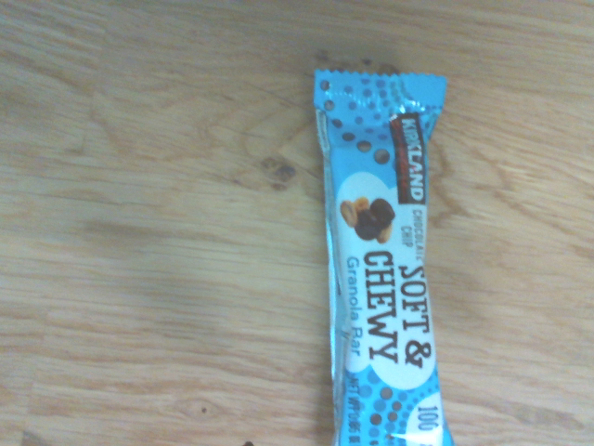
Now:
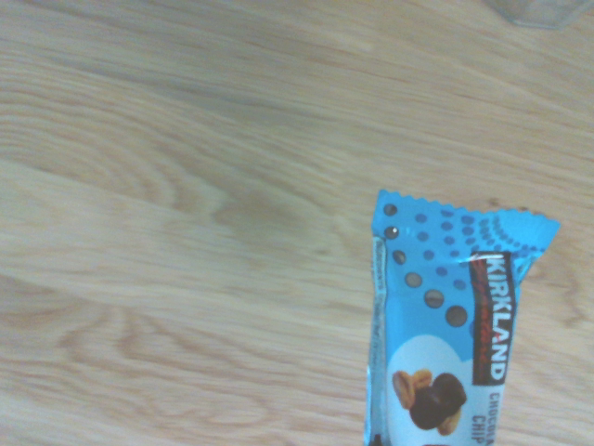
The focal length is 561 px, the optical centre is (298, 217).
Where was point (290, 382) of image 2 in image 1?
[36, 351]
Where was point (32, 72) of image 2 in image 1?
out of view
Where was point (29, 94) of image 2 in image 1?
out of view
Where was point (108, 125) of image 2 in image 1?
out of view
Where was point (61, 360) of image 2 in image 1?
out of view
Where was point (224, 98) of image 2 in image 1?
out of view
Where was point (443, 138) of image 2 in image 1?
out of view
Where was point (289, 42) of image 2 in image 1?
out of view
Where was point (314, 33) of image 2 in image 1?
out of view
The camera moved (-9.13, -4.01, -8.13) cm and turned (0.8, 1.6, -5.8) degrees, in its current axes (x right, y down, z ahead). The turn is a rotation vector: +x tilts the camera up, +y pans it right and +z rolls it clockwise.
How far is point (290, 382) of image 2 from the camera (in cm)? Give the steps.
Match in image 1: (36, 351)
Lens distortion: small
With the camera's turn undone = (36, 351) rotated by (-0.8, -1.6, 5.8) degrees = (3, 333)
Disparity in x = 3 - 290 = -287 px
Pixels from centre = 3 - 298 = -295 px
Depth = (focal length · move right - pixels from centre · move ahead) / disparity = (561 · (-9.13) - (-295) · (-8.13)) / (-287) = (-5121.93 - 2398.35) / (-287) = -7520.28 / (-287) = 26.2 cm
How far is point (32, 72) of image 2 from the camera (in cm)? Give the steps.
Match in image 1: out of view, so can't triangulate
Depth ≈ 26.3 cm
